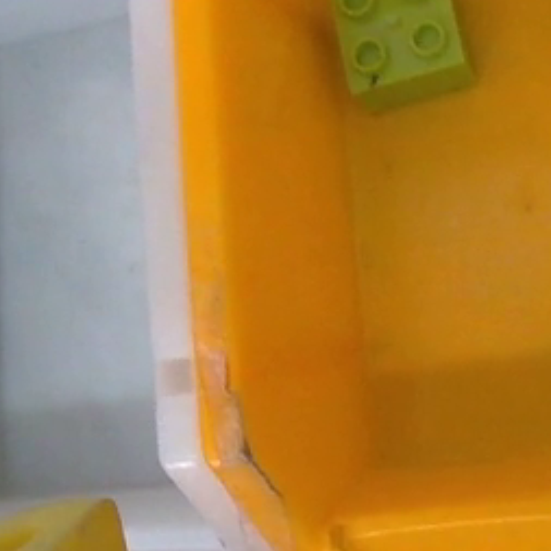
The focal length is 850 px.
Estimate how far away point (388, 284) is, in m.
0.234
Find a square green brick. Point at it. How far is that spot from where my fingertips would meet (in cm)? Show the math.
Where the fingertips would meet: at (413, 534), depth ~ 9.3 cm
Square green brick: at (393, 14), depth ~ 22.4 cm
Ahead = object depth - fingertip depth = 22.4 - 9.3 = 13.1 cm
Right of the fingertips ~ -0.4 cm
Down from the fingertips ~ -8.7 cm
Total distance = sqrt(ahead**2 + right**2 + down**2) = sqrt(13.1**2 + (-0.4)**2 + (-8.7)**2) = 15.7 cm
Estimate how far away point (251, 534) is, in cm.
18.3
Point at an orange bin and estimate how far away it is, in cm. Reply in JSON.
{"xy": [534, 308], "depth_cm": 22.5}
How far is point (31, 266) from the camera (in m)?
0.269
